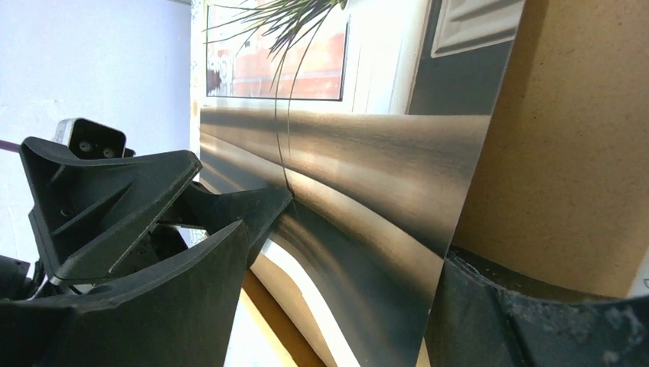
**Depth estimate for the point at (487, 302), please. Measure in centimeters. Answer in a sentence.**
In camera coordinates, the point at (487, 302) has a depth of 7.3 centimeters.

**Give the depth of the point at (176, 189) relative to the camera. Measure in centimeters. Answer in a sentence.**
Relative to the camera, the point at (176, 189) sits at a depth of 15.9 centimeters.

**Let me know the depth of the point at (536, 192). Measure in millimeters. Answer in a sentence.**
The distance between the lens and the point at (536, 192) is 108 millimeters.

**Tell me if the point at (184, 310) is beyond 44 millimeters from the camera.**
yes

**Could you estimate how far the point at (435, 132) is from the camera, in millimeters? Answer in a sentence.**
Along the camera's viewing axis, the point at (435, 132) is 131 millimeters out.

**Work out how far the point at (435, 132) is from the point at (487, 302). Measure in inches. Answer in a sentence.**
Between the point at (435, 132) and the point at (487, 302), the distance is 3.0 inches.

